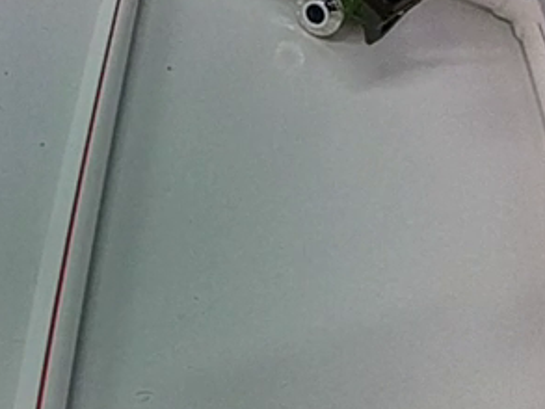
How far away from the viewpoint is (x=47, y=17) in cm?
40.9

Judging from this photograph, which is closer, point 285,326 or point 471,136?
point 285,326

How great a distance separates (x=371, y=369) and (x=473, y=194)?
0.554 feet

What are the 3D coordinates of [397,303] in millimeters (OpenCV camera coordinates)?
(78, 61, 393)

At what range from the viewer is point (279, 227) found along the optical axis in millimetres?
389

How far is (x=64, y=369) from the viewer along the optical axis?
0.985 ft

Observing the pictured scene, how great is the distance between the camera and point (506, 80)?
1.803 feet

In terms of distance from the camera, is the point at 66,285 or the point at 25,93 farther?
the point at 25,93

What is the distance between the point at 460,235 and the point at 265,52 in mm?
189

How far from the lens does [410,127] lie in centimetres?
47.3

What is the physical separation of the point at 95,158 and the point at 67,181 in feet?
0.077

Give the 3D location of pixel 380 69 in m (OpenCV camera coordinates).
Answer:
(0.086, -0.105, 0.493)

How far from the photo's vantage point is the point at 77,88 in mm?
388

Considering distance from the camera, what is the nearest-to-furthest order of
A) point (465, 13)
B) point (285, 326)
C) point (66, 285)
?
1. point (66, 285)
2. point (285, 326)
3. point (465, 13)

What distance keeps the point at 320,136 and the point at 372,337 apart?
14.1 centimetres

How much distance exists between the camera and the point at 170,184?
0.377 metres

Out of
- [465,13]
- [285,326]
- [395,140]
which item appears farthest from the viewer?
[465,13]

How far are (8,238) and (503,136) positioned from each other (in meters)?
0.387

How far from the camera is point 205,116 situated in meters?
0.411

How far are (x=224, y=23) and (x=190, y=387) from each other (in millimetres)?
267

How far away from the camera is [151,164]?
0.380 meters

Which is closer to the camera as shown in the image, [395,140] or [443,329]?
[443,329]

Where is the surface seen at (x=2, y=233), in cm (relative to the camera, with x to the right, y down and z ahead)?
(-14.6, 1.5, 32.6)
